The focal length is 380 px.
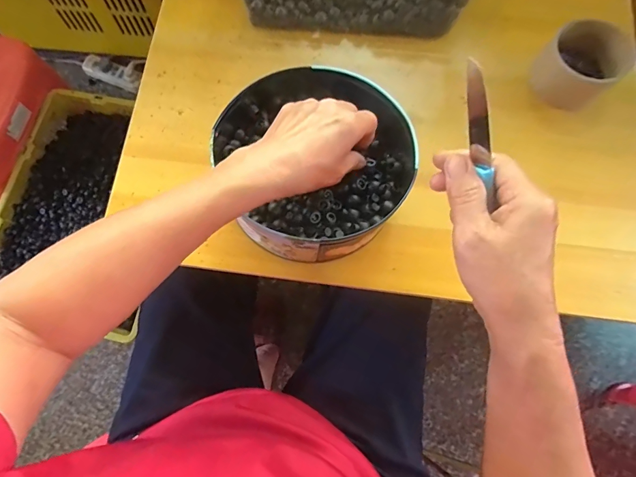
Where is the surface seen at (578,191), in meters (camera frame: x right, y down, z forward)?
(0.289, -0.053, 0.456)

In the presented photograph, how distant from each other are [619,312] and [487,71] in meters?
0.30

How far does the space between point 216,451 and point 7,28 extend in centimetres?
117.5

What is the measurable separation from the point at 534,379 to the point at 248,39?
1.522 ft

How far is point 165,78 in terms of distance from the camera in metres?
0.46

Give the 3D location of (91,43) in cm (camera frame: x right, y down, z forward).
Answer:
(-61.6, -52.7, 97.4)

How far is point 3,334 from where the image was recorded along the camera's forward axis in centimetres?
22.8

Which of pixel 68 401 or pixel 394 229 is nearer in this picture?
pixel 394 229

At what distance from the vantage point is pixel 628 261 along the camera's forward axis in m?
0.42

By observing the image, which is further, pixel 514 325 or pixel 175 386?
pixel 175 386

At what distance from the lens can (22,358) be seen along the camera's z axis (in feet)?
0.76

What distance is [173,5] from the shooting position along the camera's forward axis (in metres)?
0.48

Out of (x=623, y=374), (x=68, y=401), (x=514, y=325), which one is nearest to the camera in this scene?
(x=514, y=325)

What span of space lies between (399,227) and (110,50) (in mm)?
998

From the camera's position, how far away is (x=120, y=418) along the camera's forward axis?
1.463 feet

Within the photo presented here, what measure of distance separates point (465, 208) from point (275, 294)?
2.238ft

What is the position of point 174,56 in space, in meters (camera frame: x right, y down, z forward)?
(-0.182, -0.229, 0.464)

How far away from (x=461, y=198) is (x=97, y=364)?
905 mm

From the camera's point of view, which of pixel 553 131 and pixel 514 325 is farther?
pixel 553 131

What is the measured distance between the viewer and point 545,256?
0.830 feet

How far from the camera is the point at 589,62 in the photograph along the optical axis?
46.4 centimetres

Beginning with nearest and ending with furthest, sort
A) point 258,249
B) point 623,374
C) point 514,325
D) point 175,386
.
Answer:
point 514,325 < point 258,249 < point 175,386 < point 623,374

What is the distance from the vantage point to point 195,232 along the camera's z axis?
29.8 cm
